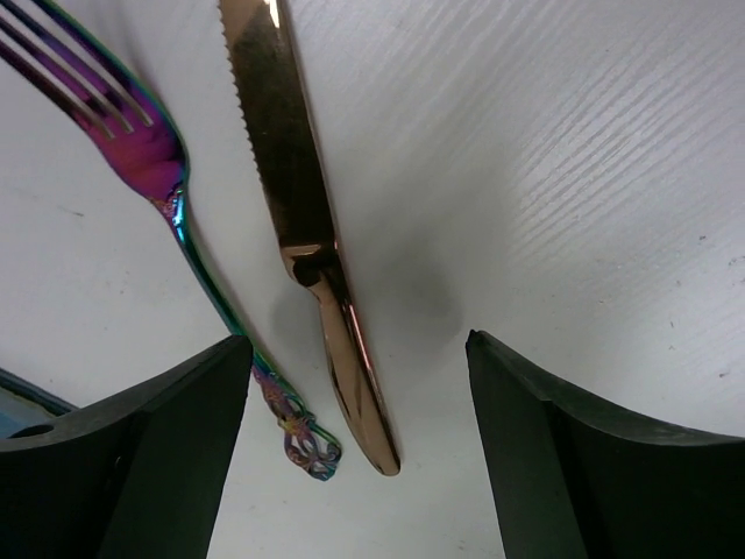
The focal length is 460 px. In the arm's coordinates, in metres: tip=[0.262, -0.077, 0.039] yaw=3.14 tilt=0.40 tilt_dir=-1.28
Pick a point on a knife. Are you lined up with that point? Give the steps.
Knife: at (257, 23)
Going straight down, the gripper lands at: (366, 312)
Error right in the image ≈ -0.026 m
Error up in the image ≈ 0.091 m
Image right, in the arm's axes = (cos(yaw), sin(yaw)) = (cos(3.14), sin(3.14)) = (-1.000, 0.002)
Image up, in the arm's axes = (-sin(yaw), cos(yaw)) = (-0.002, -1.000)
Move = error right × image right + error up × image up = -0.026 × (-1.000, 0.002) + 0.091 × (-0.002, -1.000) = (0.026, -0.091) m
New position = tip + move = (0.262, -0.077) + (0.026, -0.091) = (0.288, -0.168) m
Distance to move = √(0.026² + (-0.091)²) = 0.095 m
Lined up (within 0.02 m)? 0.095 ≥ 0.02, so no
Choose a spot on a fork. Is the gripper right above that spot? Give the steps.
Fork: at (97, 92)
Going straight down, the gripper lands at: (366, 312)
Error right in the image ≈ -0.075 m
Error up in the image ≈ 0.075 m
Image right, in the arm's axes = (cos(yaw), sin(yaw)) = (cos(3.14), sin(3.14)) = (-1.000, 0.002)
Image up, in the arm's axes = (-sin(yaw), cos(yaw)) = (-0.002, -1.000)
Move = error right × image right + error up × image up = -0.075 × (-1.000, 0.002) + 0.075 × (-0.002, -1.000) = (0.075, -0.075) m
New position = tip + move = (0.262, -0.077) + (0.075, -0.075) = (0.337, -0.152) m
Distance to move = √(0.075² + (-0.075)²) = 0.106 m
Lined up (within 0.02 m)? 0.106 ≥ 0.02, so no
